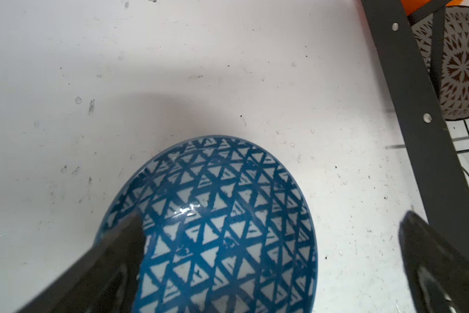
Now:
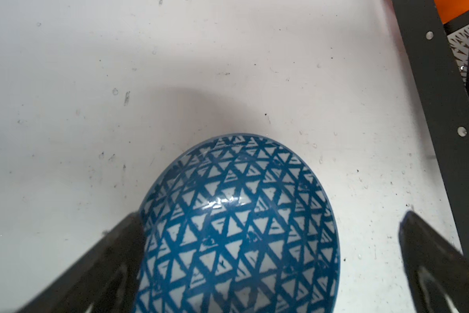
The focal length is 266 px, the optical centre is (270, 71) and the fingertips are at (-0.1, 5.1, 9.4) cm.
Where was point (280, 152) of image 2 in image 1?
[254, 152]
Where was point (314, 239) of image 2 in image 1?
[291, 239]
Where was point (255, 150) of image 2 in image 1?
[228, 152]
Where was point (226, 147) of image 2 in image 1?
[197, 150]
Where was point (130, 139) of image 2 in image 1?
[96, 150]
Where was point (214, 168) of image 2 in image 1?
[185, 174]
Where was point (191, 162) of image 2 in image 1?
[160, 169]
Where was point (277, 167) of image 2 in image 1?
[251, 168]
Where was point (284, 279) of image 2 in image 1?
[262, 283]
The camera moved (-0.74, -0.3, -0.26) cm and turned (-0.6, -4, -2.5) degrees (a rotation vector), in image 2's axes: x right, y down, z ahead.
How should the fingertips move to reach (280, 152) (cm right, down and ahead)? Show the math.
Match in image 1: (254, 152)
Lens distortion: small
Corrected for the turn = (254, 152) rotated by (0.6, 4, 2.5) degrees = (269, 148)
Parallax in x = 269 - 280 = -11 px
Pixels from centre = 269 - 270 = -1 px
Depth = (focal length * move right - pixels from centre * move ahead) / parallax = (266 * (-0.74) - (-1) * (-0.26)) / (-11) = (-196.84 - 0.26) / (-11) = -197.1 / (-11) = 17.9 cm
Right of the camera: about 0.7 cm
Down from the camera: about 5.0 cm
From the fingertips = (right, down, depth) - fingertips = (0.7, 5.0, 17.9) - (-0.1, 5.1, 9.4) = (0.8, -0.1, 8.5) cm
Would closing now pinch that exact spot? no
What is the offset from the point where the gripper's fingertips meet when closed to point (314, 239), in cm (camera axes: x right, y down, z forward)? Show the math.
Match in image 1: (291, 239)
Lens distortion: small
Corrected for the turn = (291, 239) rotated by (0.6, 4, 2.5) degrees = (302, 237)
Parallax in x = 302 - 314 = -12 px
Pixels from centre = 302 - 270 = 32 px
Depth = (focal length * move right - pixels from centre * move ahead) / parallax = (266 * (-0.74) - 32 * (-0.26)) / (-12) = (-196.84 - (-8.32)) / (-12) = -188.52 / (-12) = 15.7 cm
Right of the camera: about 2.6 cm
Down from the camera: about 9.2 cm
From the fingertips = (right, down, depth) - fingertips = (2.6, 9.2, 15.7) - (-0.1, 5.1, 9.4) = (2.7, 4.1, 6.3) cm
Would closing now pinch that exact spot? no
